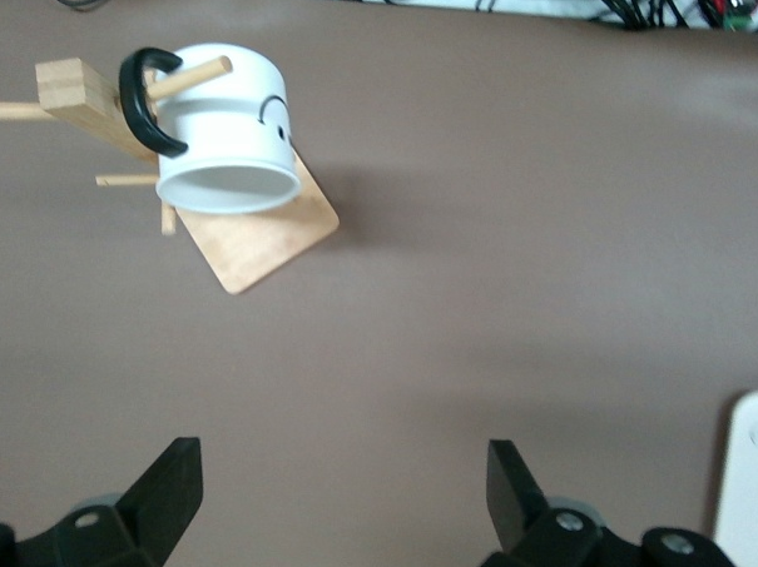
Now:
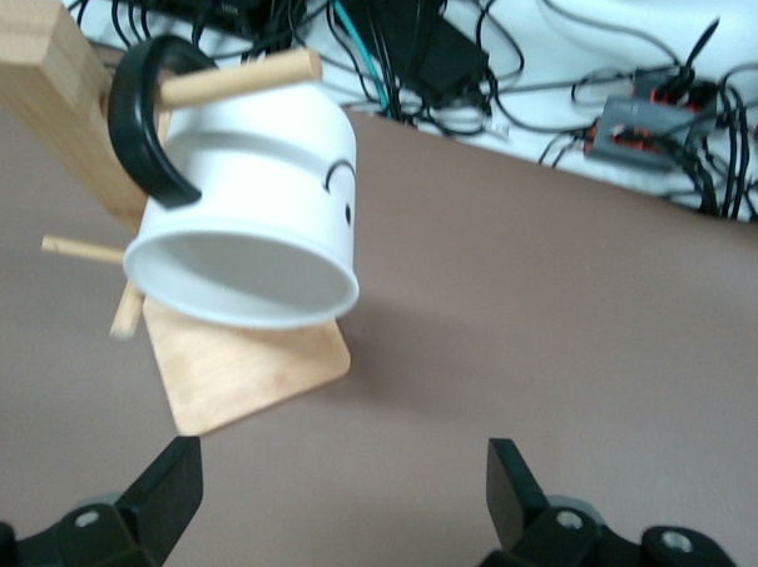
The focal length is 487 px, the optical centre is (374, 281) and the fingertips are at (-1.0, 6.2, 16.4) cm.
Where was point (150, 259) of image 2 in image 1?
[172, 187]
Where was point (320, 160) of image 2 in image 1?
[253, 104]
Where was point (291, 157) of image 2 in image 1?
[235, 107]
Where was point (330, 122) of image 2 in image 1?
[255, 72]
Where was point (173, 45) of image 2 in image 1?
[148, 55]
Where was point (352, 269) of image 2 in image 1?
[291, 171]
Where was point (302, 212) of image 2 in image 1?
[250, 142]
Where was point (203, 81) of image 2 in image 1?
[169, 84]
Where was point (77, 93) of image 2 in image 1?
[103, 106]
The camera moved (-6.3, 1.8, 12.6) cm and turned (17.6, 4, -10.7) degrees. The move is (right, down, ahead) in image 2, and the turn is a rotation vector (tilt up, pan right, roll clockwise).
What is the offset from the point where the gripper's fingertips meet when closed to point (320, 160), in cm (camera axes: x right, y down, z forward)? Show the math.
Match in image 1: (253, 104)
Lens distortion: small
With the camera's turn undone = (253, 104) rotated by (-17.6, -4, 10.7) degrees = (246, 237)
Parallax in y = 237 - 160 = 77 px
Pixels from centre = 237 - 281 = -44 px
Depth = (focal length * move down - pixels from centre * move ahead) / parallax = (487 * 1.8 - (-44) * 12.6) / 77 = (876.6 - (-554.4)) / 77 = 1431 / 77 = 18.6 cm
Right of the camera = (x - centre x) * depth / focal length = (320 - 374) * 18.6 / 487 = -2.1 cm
Down from the camera = (y - centre y) * depth / focal length = (160 - 281) * 18.6 / 487 = -4.6 cm
Offset = (right, down, depth) - fingertips = (-2.1, -4.6, 18.6) - (-1.0, 6.2, 16.4) = (-1.1, -10.8, 2.2) cm
Between the fingers? no
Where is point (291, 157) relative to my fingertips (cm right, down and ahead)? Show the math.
Match in image 1: (235, 107)
Lens distortion: small
With the camera's turn undone = (235, 107) rotated by (-17.6, -4, 10.7) degrees = (228, 237)
Parallax in y = 237 - 157 = 80 px
Pixels from centre = 237 - 281 = -44 px
Depth = (focal length * move down - pixels from centre * move ahead) / parallax = (487 * 1.8 - (-44) * 12.6) / 80 = (876.6 - (-554.4)) / 80 = 1431 / 80 = 17.9 cm
Right of the camera = (x - centre x) * depth / focal length = (291 - 374) * 17.9 / 487 = -3.1 cm
Down from the camera = (y - centre y) * depth / focal length = (157 - 281) * 17.9 / 487 = -4.6 cm
Offset = (right, down, depth) - fingertips = (-3.1, -4.6, 17.9) - (-1.0, 6.2, 16.4) = (-2.1, -10.8, 1.5) cm
Between the fingers? no
